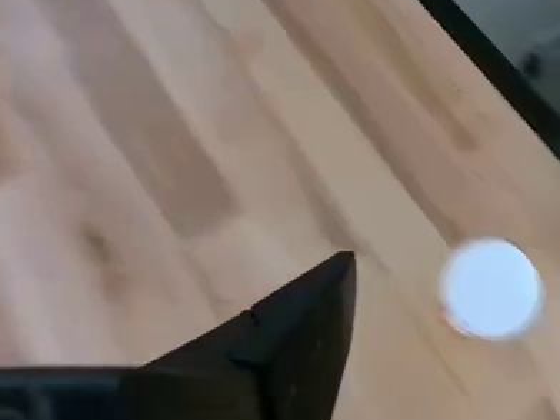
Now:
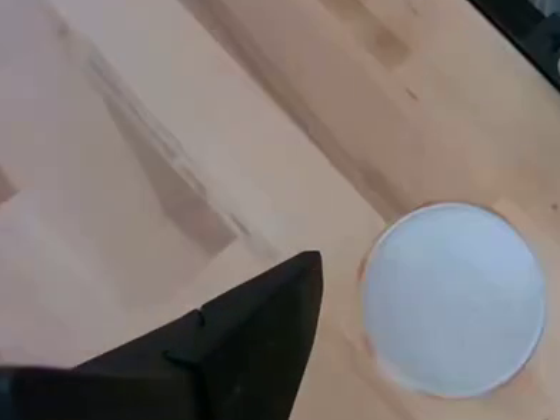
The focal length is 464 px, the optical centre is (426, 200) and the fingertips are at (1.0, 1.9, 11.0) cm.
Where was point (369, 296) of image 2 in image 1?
[445, 285]
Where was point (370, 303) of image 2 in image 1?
[446, 286]
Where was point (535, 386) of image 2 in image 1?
[527, 351]
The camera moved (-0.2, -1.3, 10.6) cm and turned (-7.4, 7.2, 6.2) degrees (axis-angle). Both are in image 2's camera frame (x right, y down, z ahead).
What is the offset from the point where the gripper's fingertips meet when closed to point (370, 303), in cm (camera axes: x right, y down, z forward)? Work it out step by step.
Same point in image 1: (446, 286)
Lens distortion: small
With the camera's turn undone = (446, 286) rotated by (7.4, -7.2, -6.2) degrees = (394, 226)
Disparity in y = 226 - 303 = -77 px
Pixels from centre = 226 - 200 = 26 px
Depth = (focal length * move down - pixels from centre * move ahead) / disparity = (464 * (-1.3) - 26 * 10.6) / (-77) = (-603.2 - 275.6) / (-77) = -878.8 / (-77) = 11.4 cm
Right of the camera = (x - centre x) * depth / focal length = (370 - 426) * 11.4 / 464 = -1.4 cm
Down from the camera = (y - centre y) * depth / focal length = (303 - 200) * 11.4 / 464 = 2.5 cm
From the fingertips = (right, down, depth) - fingertips = (-1.4, 2.5, 11.4) - (1.0, 1.9, 11.0) = (-2.4, 0.6, 0.4) cm
Between the fingers? maybe
